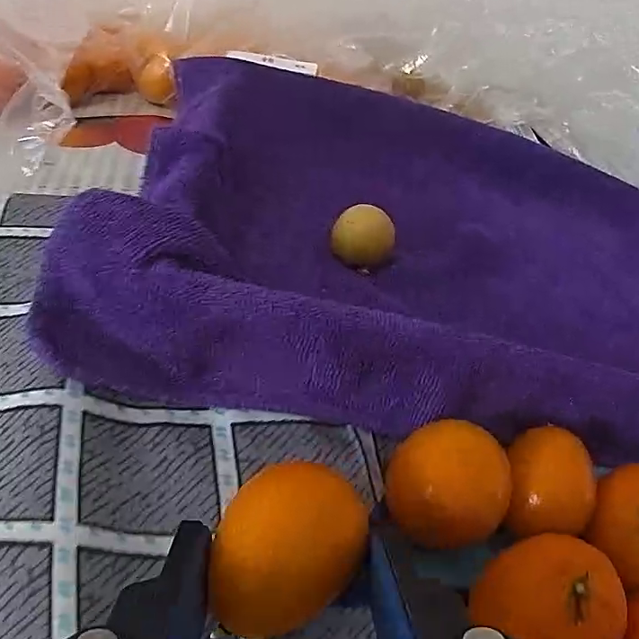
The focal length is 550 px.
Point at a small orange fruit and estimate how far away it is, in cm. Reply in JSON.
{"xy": [448, 480], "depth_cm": 13.0}
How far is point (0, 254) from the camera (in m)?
0.174
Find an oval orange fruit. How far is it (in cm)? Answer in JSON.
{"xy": [288, 541], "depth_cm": 10.5}
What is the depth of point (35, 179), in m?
0.223
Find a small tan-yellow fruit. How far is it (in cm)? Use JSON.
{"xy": [364, 233], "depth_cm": 19.9}
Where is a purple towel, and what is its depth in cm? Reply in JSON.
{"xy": [523, 297], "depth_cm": 22.5}
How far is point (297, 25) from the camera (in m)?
0.305
